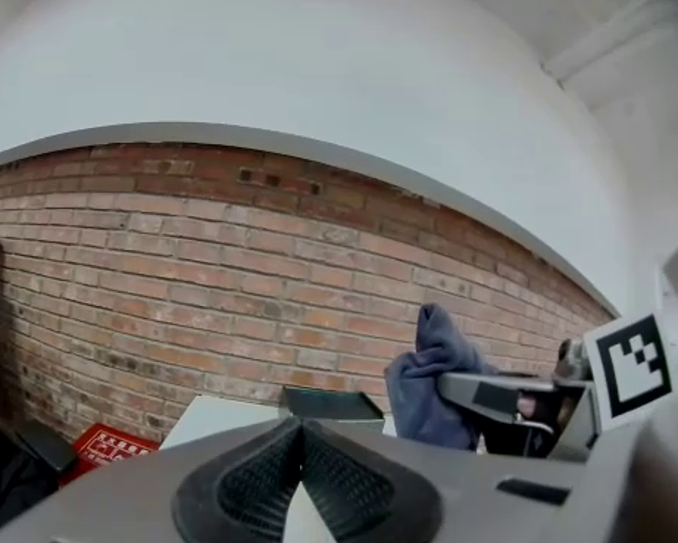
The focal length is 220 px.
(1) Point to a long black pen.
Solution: Not in the image
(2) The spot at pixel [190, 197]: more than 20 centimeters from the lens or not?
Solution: Yes
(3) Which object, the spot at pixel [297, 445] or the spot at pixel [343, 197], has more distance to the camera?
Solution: The spot at pixel [343, 197]
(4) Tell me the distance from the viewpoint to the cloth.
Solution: 18.5 centimeters
